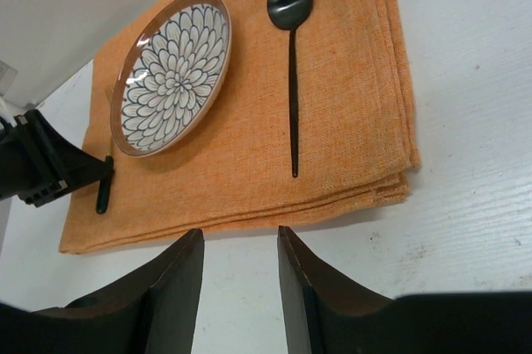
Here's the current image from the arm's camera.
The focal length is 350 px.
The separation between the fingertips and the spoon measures 20.2 centimetres.
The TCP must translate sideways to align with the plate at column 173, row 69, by 9.2 centimetres left.
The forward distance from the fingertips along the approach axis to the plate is 31.4 centimetres.
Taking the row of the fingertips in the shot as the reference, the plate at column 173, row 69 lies above it.
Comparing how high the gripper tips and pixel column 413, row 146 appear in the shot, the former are lower.
